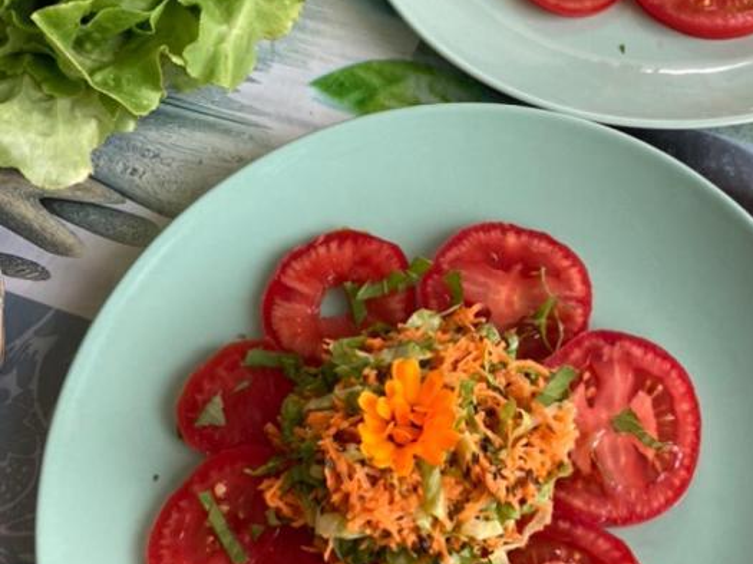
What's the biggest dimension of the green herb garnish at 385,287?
Somewhere around 1.3 in.
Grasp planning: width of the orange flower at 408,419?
That'd be about 1.3 in.
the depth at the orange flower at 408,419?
Somewhere near 20.8 in.
